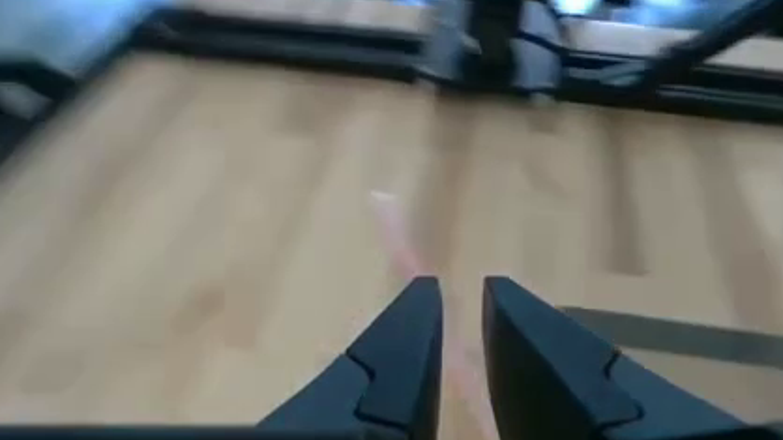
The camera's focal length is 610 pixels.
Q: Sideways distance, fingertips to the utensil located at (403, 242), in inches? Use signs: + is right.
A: -0.6
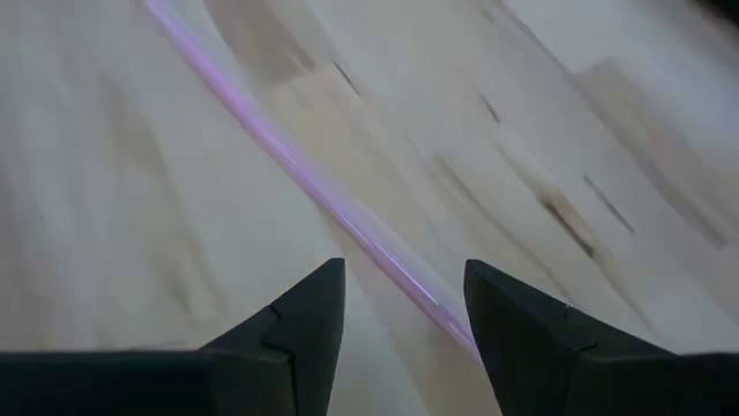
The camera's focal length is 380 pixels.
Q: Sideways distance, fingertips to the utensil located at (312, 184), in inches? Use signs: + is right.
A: -1.3
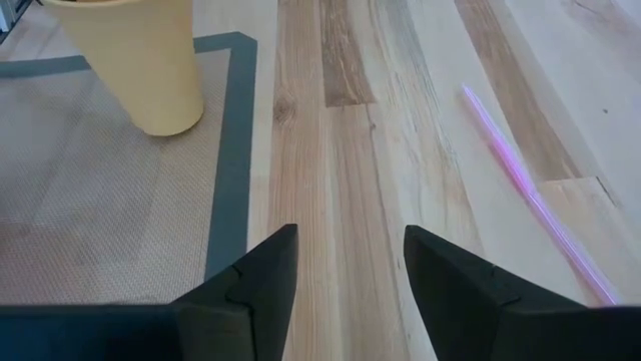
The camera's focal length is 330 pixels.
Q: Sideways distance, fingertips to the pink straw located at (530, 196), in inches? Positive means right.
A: 4.7
